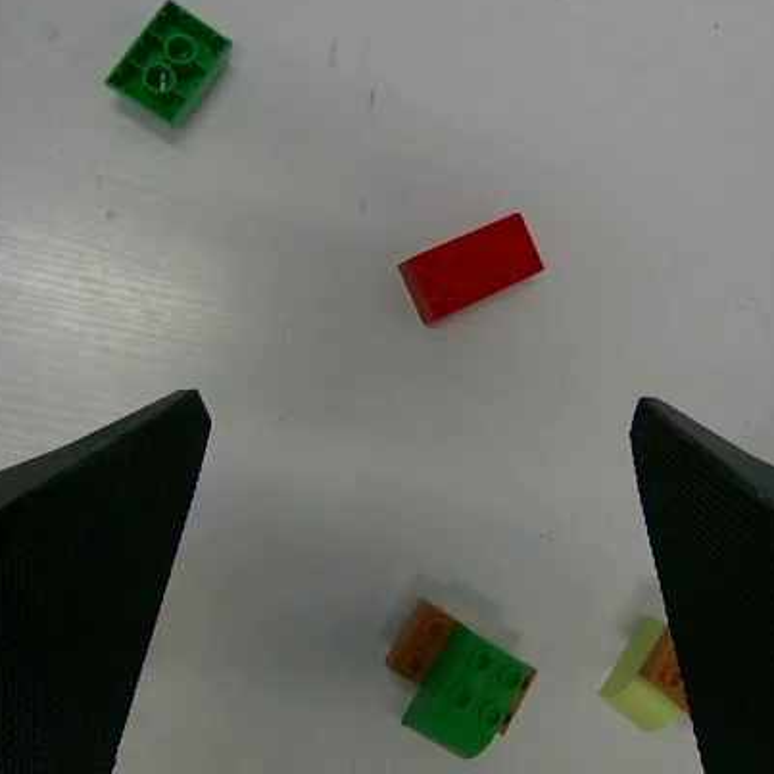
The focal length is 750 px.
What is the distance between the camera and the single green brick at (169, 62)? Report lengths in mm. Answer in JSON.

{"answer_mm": 316}

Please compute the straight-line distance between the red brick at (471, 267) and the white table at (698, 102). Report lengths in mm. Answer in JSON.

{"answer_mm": 189}

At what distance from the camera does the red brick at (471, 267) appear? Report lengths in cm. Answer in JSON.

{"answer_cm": 35.5}

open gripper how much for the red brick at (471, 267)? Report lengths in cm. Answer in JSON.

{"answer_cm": 3.2}

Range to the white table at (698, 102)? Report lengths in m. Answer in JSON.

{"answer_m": 0.438}

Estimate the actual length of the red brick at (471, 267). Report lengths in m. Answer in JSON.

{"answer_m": 0.066}

